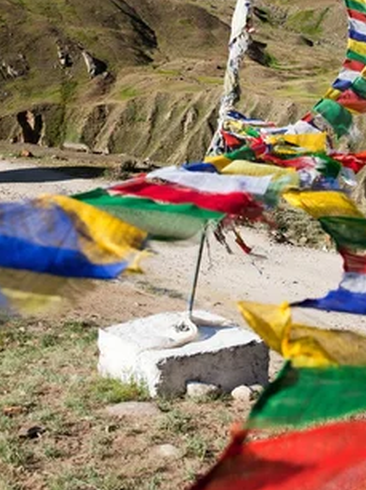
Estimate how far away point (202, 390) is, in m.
7.311
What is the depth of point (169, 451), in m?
6.000
